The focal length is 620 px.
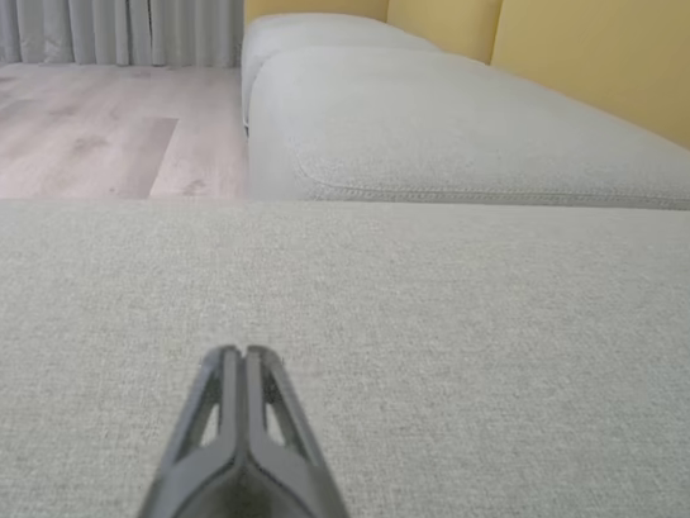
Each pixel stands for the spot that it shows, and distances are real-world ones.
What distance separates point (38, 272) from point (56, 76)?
320.0 centimetres

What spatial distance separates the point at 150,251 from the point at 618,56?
103.8cm

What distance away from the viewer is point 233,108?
102.83 inches

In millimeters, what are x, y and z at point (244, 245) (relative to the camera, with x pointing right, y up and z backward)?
(-63, 9, -384)

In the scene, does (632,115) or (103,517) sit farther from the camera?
(632,115)

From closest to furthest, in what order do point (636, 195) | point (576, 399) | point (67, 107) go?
point (576, 399)
point (636, 195)
point (67, 107)

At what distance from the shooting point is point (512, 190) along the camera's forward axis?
0.698 m

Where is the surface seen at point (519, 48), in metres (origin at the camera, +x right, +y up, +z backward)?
(0.394, 0.483, -1.556)

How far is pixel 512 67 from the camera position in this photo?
1.592m

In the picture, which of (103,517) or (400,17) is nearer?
(103,517)

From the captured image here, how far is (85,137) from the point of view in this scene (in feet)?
6.678

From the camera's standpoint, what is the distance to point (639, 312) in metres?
0.340

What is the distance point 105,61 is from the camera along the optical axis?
3.546 meters

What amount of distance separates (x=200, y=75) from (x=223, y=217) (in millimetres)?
3143

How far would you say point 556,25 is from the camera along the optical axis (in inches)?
54.59

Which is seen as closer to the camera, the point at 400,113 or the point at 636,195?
the point at 636,195

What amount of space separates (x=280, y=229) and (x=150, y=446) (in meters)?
0.221

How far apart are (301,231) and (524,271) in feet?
0.455

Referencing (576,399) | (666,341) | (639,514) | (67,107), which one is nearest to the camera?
(639,514)

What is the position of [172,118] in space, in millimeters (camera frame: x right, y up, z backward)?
(-666, 545, -2369)

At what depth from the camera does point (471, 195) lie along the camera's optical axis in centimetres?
69.2

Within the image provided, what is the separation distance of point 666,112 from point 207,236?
868mm

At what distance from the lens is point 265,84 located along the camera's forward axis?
1360 millimetres
